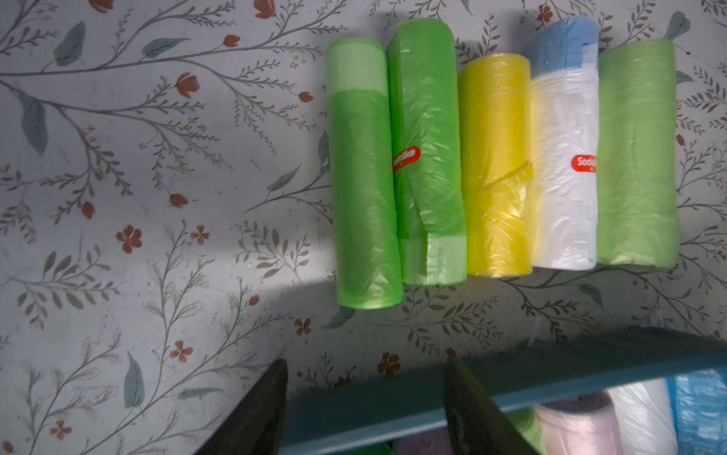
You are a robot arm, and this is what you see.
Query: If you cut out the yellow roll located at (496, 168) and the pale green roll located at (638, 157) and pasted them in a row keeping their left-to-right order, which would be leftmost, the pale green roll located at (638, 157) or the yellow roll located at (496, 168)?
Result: The yellow roll.
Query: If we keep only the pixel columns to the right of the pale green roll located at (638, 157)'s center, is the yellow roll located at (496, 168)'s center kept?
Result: No.
